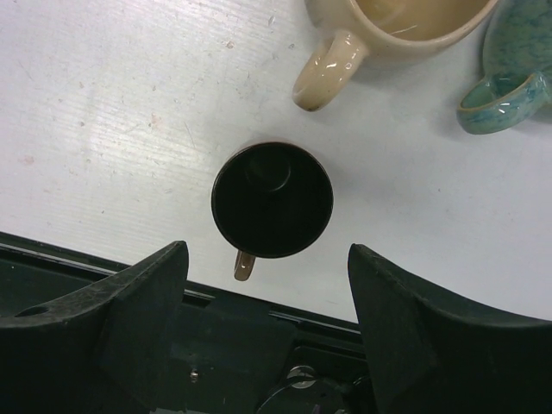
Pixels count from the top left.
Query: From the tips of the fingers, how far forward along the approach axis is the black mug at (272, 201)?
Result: 8.7 centimeters
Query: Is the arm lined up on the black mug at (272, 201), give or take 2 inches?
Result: No
